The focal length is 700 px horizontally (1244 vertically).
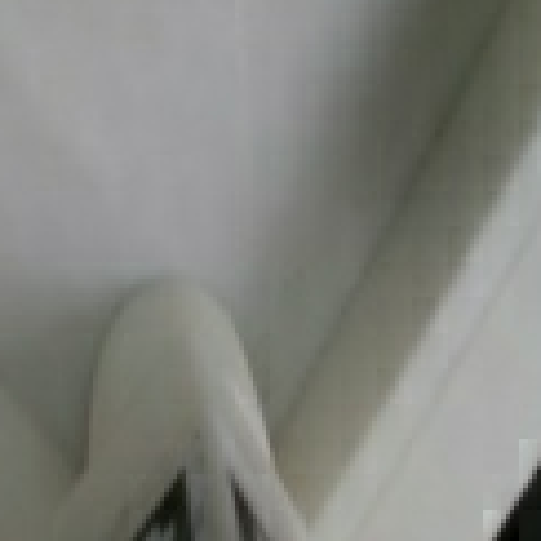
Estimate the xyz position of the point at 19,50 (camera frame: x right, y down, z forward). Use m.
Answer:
(-0.046, -0.023, 0.128)

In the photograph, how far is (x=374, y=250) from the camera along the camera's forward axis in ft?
0.482

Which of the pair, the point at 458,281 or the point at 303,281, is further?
the point at 303,281

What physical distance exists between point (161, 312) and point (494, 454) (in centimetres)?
6.3

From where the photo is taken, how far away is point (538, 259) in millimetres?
125

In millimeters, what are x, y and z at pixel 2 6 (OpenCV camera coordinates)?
(-48, -27, 126)

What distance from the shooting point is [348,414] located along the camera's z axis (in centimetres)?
13.1

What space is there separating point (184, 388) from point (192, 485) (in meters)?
0.020

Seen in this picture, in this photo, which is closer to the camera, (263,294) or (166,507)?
(166,507)

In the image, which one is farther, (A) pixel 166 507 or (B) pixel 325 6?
(B) pixel 325 6

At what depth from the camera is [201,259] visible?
0.141 meters

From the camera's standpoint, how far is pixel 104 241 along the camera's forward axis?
0.447ft

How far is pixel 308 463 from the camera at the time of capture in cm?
13.5

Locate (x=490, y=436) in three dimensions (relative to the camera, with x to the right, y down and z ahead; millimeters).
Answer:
(40, 17, 129)

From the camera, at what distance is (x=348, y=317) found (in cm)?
14.6

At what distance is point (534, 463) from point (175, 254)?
0.072 meters

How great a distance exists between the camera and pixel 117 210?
0.136 m

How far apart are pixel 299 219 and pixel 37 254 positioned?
5.2 cm

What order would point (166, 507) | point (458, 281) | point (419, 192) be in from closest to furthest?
point (166, 507), point (458, 281), point (419, 192)

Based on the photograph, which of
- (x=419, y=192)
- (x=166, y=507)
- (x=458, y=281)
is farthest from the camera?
(x=419, y=192)

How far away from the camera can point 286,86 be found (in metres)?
0.138
